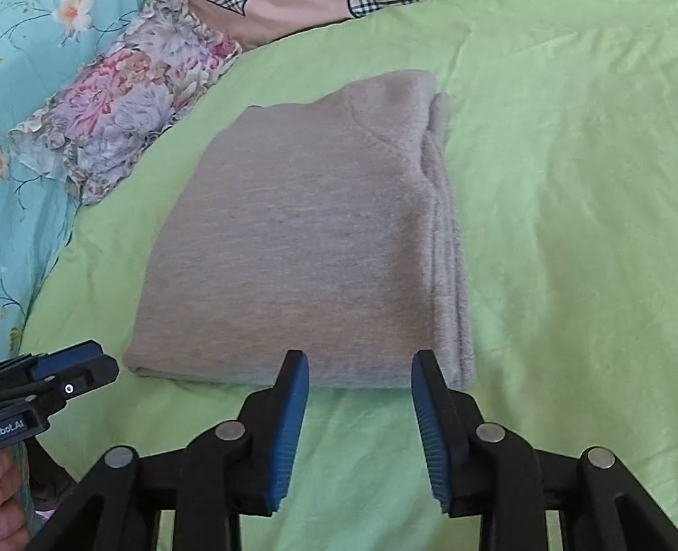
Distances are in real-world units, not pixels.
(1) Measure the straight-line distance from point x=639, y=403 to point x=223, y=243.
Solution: approximately 27.1 cm
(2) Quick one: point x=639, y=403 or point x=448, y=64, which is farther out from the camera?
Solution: point x=448, y=64
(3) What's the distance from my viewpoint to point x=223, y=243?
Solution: approximately 26.2 cm
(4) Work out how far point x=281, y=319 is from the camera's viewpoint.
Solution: approximately 21.2 cm
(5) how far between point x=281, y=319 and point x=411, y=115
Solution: approximately 18.5 cm
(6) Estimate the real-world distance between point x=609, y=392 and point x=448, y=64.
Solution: approximately 40.1 cm
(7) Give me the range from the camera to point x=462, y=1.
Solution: approximately 45.1 cm
